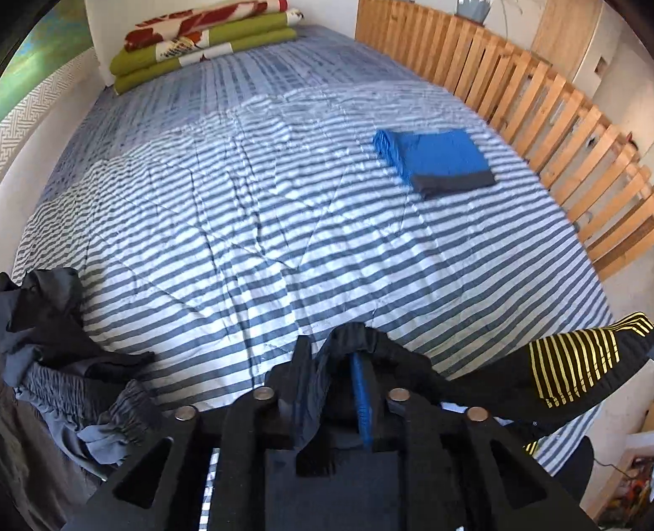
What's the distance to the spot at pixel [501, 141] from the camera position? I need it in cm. 47.6 cm from the camera.
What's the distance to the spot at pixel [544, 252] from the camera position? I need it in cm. 33.8 cm from the camera.
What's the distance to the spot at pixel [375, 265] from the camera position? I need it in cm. 31.4 cm from the camera.
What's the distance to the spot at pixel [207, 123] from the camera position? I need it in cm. 46.2 cm from the camera.
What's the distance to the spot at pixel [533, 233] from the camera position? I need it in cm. 35.3 cm from the camera.
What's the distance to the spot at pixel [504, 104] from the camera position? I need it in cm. 44.2 cm from the camera.
